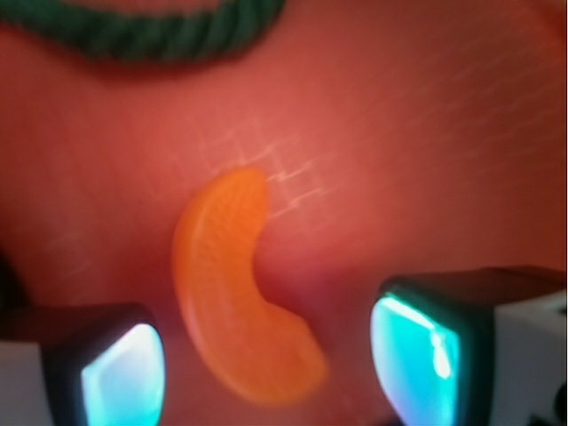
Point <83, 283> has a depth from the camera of 0.08 meters.
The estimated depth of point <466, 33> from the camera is 0.10 meters.
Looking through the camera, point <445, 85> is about 0.10 meters away.
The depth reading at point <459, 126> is 0.10 meters.
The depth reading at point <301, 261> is 0.09 meters.
